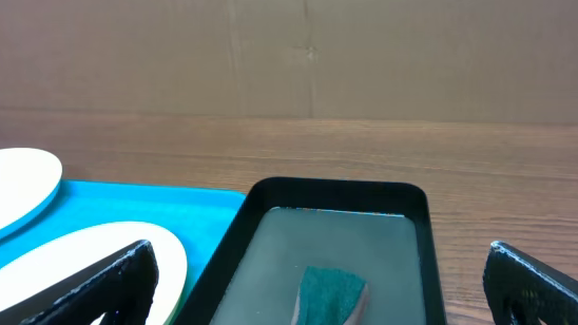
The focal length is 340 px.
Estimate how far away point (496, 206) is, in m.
0.39
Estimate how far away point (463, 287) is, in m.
0.29
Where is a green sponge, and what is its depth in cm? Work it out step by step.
Pixel: (332, 299)
Endpoints: (297, 295), (367, 295)
Size in pixels = 367 - 297 = 70 px
Real size ≈ 5.4 cm
Distance from the camera = focal length × real size / size in pixels = 340 × 5.4 / 70 = 26.2 cm
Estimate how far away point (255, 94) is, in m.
0.66
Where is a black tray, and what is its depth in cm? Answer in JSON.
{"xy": [277, 192], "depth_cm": 39.2}
